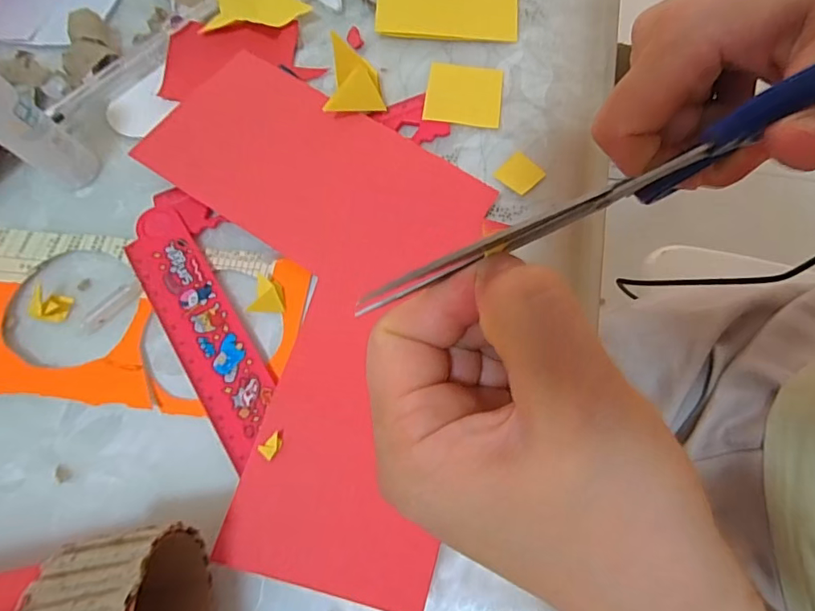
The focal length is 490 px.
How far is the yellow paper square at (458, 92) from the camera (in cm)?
27.4
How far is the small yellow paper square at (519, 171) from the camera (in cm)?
25.8
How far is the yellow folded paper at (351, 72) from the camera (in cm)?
25.6
